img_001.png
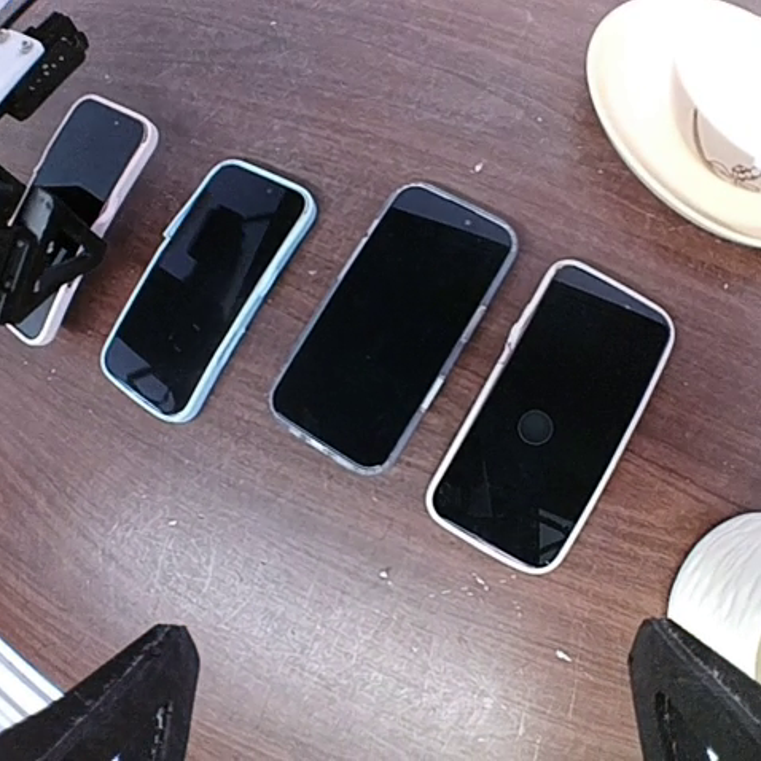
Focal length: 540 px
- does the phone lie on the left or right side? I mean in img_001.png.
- right
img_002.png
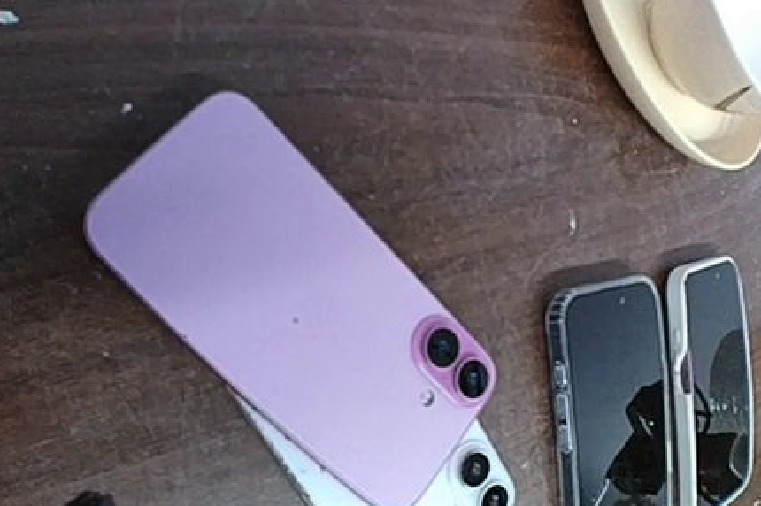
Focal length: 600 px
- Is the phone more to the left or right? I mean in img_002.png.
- left
